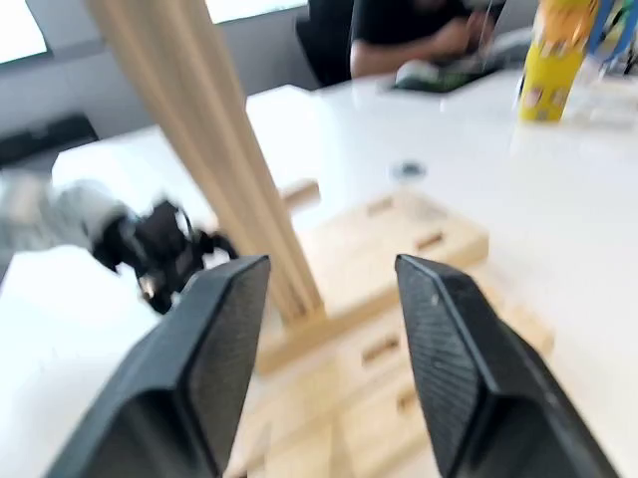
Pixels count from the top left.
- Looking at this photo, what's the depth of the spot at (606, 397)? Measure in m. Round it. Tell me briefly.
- The spot at (606, 397) lies at roughly 0.17m from the camera.
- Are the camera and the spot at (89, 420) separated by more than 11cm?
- No.
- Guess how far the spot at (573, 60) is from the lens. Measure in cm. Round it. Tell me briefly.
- The z-distance from the camera to the spot at (573, 60) is 44cm.
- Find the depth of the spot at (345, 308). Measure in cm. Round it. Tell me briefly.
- The spot at (345, 308) is at a depth of 24cm.
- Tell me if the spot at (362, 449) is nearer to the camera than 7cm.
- No.
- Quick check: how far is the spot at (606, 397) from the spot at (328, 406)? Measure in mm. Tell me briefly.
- The spot at (328, 406) lies at a distance from the spot at (606, 397) of about 163mm.
